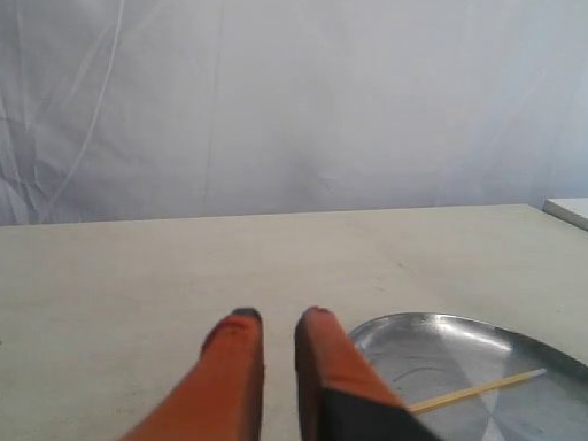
Which is more close to camera, the spot at (572, 121) or the spot at (15, 315)?
Answer: The spot at (15, 315)
Which is more close to camera, the spot at (137, 31) or the spot at (488, 327)?
Answer: The spot at (488, 327)
Which is more close to camera, the spot at (586, 358) or the spot at (179, 107)?
Answer: The spot at (586, 358)
If I'm looking through this camera, how far away is the spot at (304, 370)?
Answer: 0.112 m
Estimate, in the real 3D scene, the distance from the spot at (572, 121) to the spot at (179, 107).
Answer: 0.775 m
